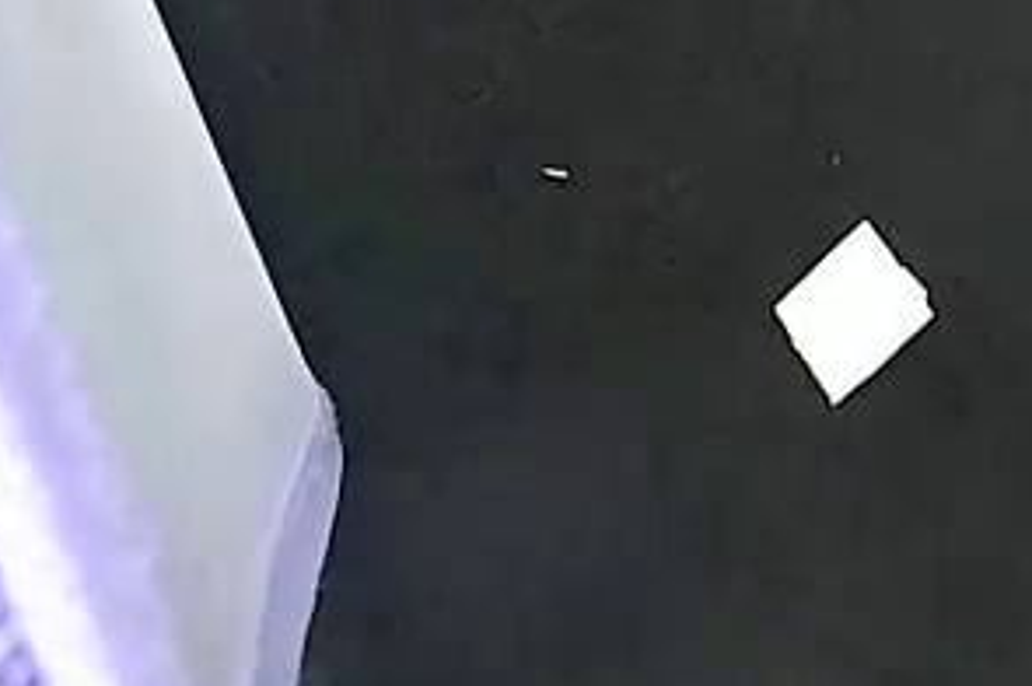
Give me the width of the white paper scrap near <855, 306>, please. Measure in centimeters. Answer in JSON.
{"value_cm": 2.5}
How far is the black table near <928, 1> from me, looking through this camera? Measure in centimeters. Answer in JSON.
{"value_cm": 27.2}
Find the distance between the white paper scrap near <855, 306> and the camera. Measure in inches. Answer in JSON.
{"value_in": 11.0}
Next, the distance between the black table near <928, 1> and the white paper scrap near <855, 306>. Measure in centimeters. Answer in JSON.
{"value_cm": 5.2}
